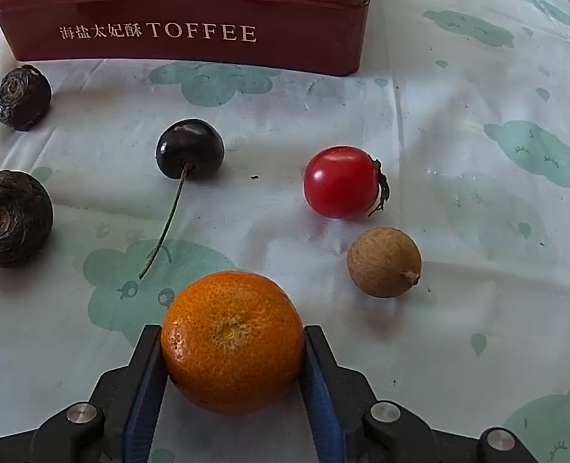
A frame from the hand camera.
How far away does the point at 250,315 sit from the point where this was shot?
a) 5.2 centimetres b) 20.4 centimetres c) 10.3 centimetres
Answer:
c) 10.3 centimetres
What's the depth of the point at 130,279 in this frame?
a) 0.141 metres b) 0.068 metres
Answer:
a) 0.141 metres
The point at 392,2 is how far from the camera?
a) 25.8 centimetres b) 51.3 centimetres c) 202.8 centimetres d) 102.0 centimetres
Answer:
a) 25.8 centimetres
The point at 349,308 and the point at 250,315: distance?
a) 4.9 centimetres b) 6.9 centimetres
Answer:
a) 4.9 centimetres
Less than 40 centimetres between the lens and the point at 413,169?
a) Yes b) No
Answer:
a) Yes
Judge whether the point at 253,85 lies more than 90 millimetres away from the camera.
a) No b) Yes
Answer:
b) Yes
